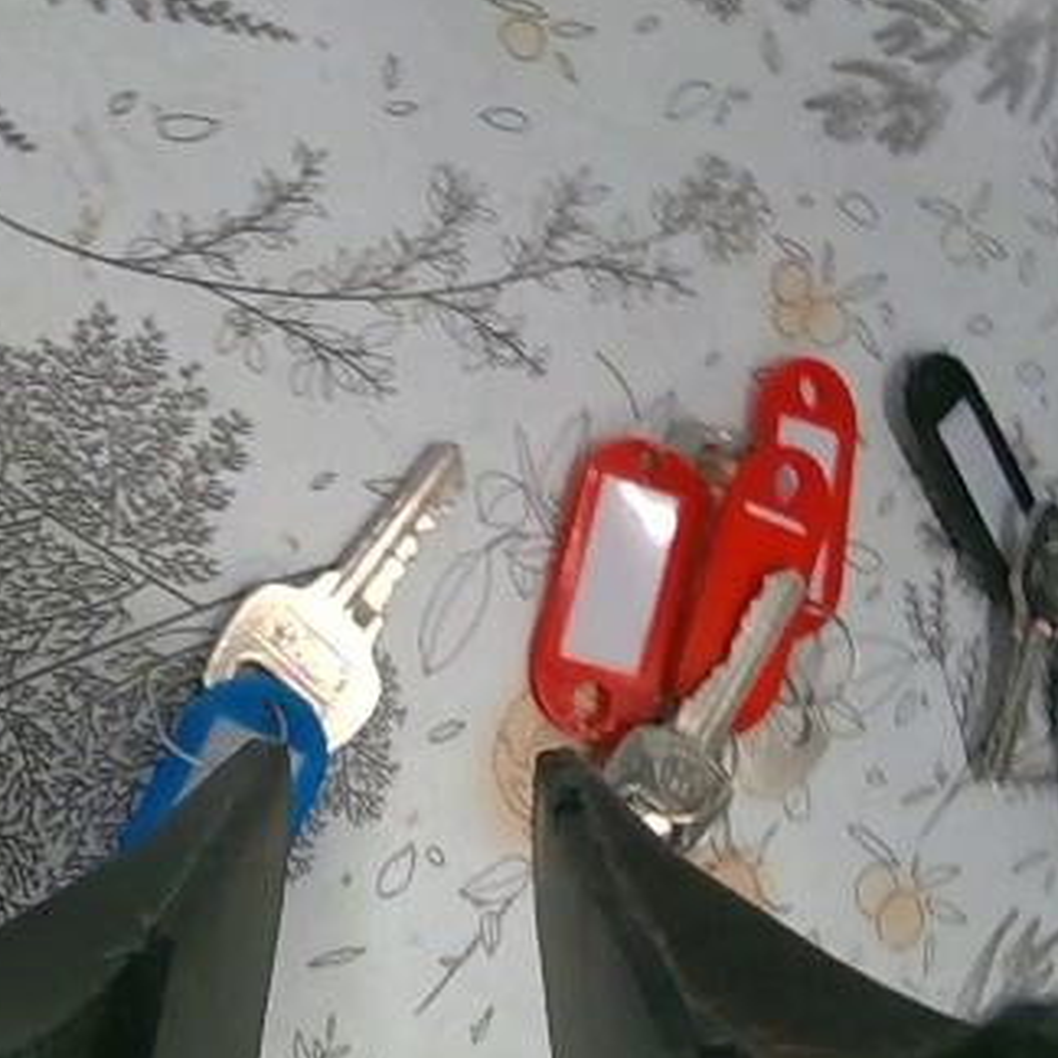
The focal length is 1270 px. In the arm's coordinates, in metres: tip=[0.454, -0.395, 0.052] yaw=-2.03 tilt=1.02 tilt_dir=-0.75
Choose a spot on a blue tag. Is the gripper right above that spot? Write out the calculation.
Blue tag: pixel (262, 706)
Going straight down, the gripper lands at: (300, 766)
Gap right in the picture ≈ -0.005 m
Gap up in the picture ≈ 0.009 m
Picture right, in the arm's axes = (cos(yaw), sin(yaw)) = (cos(-2.03), sin(-2.03)) = (-0.443, -0.896)
Picture up, in the arm's axes = (-sin(yaw), cos(yaw)) = (0.896, -0.443)
Move = gap right * picture right + gap up * picture up = -0.005 * (-0.443, -0.896) + 0.009 * (0.896, -0.443) = (0.010, 0.000) m
New position = tip + move = (0.454, -0.395) + (0.010, 0.000) = (0.464, -0.395) m
Distance to move = sqrt(0.010^2 + 0.000^2) = 0.010 m
Lined up (within 0.02 m)? 0.010 < 0.02, so yes
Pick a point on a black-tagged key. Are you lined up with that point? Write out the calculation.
Black-tagged key: pixel (997, 520)
Going straight down, the gripper lands at: (300, 766)
Gap right in the picture ≈ 0.134 m
Gap up in the picture ≈ 0.044 m
Picture right, in the arm's axes = (cos(yaw), sin(yaw)) = (cos(-2.03), sin(-2.03)) = (-0.443, -0.896)
Picture up, in the arm's axes = (-sin(yaw), cos(yaw)) = (0.896, -0.443)
Move = gap right * picture right + gap up * picture up = 0.134 * (-0.443, -0.896) + 0.044 * (0.896, -0.443) = (-0.020, -0.140) m
New position = tip + move = (0.454, -0.395) + (-0.020, -0.140) = (0.434, -0.535) m
Distance to move = sqrt((-0.020)^2 + (-0.140)^2) = 0.141 m
Lined up (within 0.02 m)? 0.141 >= 0.02, so no
